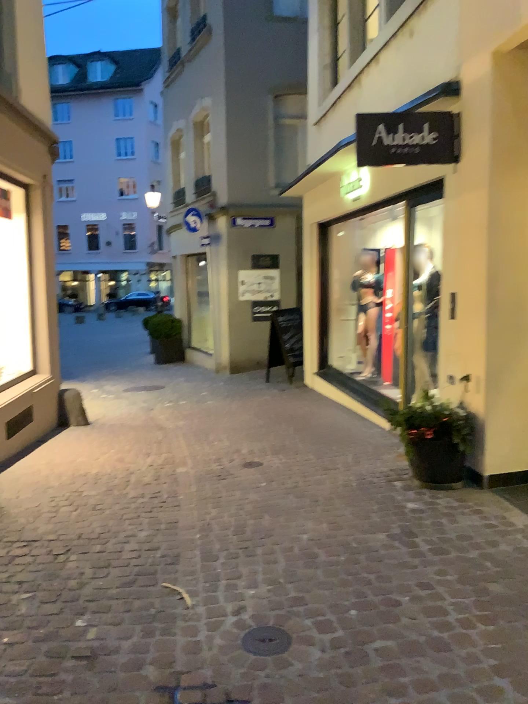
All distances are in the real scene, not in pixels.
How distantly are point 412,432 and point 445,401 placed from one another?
0.59m

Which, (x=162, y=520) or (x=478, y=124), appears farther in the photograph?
(x=478, y=124)

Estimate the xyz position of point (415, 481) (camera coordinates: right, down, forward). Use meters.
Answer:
(1.08, 0.97, 4.12)

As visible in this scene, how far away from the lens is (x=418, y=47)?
430 cm

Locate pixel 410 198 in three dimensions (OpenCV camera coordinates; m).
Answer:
(1.21, -1.20, 4.80)

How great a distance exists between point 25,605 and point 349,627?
142 cm

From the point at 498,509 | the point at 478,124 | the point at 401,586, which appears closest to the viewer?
the point at 401,586

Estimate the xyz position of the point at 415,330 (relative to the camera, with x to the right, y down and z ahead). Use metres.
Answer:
(1.30, -0.12, 4.99)

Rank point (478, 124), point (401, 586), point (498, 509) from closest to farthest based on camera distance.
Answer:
point (401, 586), point (498, 509), point (478, 124)

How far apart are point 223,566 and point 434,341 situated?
261 cm

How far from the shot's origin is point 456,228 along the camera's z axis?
4211 millimetres

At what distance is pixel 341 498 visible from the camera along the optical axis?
3928mm

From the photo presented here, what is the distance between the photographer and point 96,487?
4305mm

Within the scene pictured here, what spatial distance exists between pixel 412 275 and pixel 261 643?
3436mm

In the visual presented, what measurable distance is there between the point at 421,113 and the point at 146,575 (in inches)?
142

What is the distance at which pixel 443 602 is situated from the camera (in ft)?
8.28

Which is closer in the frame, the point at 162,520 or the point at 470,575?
the point at 470,575

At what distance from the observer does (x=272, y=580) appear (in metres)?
2.79

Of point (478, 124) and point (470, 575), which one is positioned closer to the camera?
point (470, 575)

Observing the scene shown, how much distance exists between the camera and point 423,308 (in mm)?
4809

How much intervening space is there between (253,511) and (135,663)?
1.63 meters

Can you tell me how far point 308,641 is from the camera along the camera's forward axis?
2287 mm

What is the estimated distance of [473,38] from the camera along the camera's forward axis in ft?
12.7
